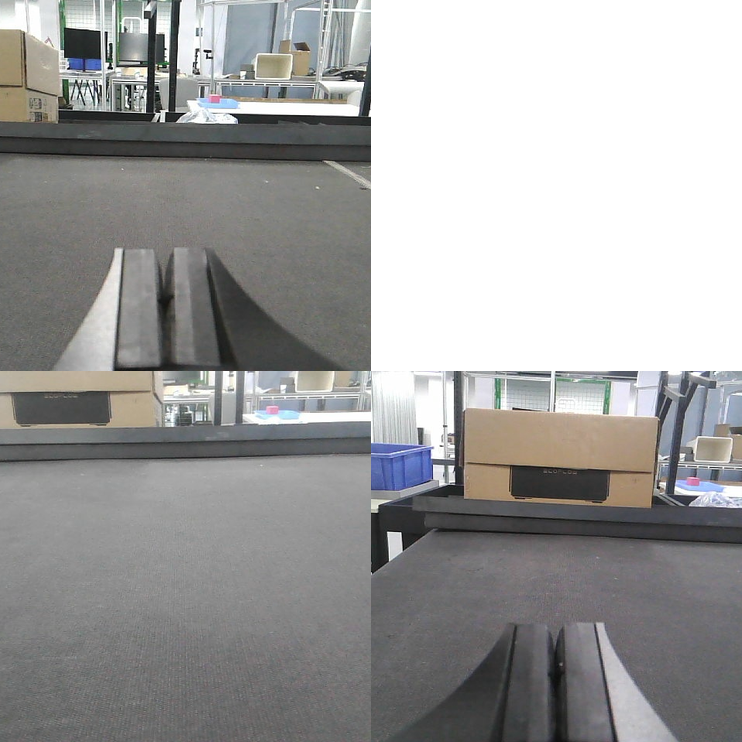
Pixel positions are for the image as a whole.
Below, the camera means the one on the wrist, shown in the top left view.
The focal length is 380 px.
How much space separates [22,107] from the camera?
0.896 metres

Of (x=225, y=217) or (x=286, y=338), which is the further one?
(x=225, y=217)

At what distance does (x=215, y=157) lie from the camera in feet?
3.013

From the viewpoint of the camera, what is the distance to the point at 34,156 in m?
0.881

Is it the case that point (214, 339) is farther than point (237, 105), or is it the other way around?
point (237, 105)

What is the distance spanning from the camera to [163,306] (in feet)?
0.305

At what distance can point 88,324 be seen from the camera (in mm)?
84

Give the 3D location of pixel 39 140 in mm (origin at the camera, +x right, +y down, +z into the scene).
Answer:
(-348, -108, 892)

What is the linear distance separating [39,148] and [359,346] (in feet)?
2.557

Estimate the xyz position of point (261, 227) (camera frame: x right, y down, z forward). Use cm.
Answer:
(11.1, 6.0, 57.0)

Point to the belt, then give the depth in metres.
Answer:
(147, 202), 0.642 metres

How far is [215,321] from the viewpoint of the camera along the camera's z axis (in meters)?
0.087

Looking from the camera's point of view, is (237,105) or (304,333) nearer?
(304,333)

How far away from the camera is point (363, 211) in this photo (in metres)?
0.646

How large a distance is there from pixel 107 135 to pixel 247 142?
0.333 meters

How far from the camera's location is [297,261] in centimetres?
48.2

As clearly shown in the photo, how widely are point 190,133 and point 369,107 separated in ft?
4.020

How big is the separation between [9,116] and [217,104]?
1377mm
